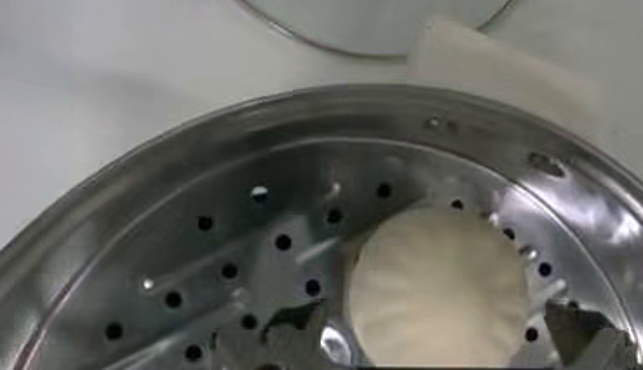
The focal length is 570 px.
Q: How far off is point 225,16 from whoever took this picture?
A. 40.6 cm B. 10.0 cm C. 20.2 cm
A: A
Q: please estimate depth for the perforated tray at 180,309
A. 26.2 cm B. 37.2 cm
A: A
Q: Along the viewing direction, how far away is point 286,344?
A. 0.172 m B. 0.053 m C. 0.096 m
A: A
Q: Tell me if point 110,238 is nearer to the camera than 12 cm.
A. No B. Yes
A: A
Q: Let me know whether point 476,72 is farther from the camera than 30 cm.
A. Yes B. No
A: A
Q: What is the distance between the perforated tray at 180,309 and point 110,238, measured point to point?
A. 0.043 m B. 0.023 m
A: A
